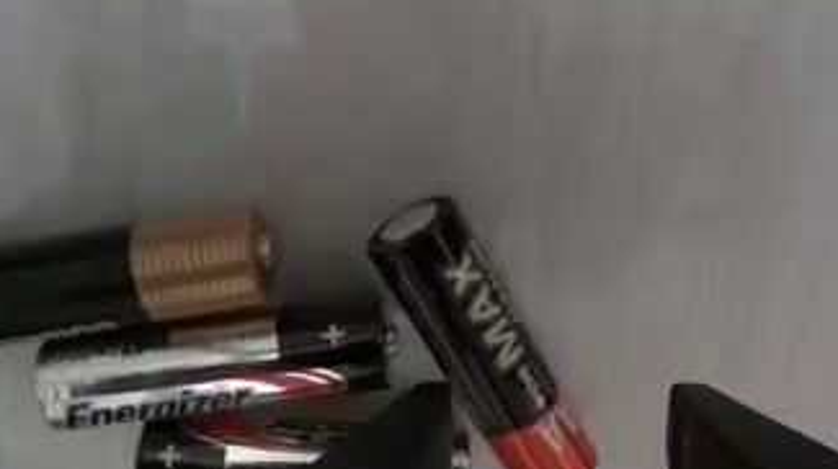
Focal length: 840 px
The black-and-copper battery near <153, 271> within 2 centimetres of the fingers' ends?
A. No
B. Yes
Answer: A
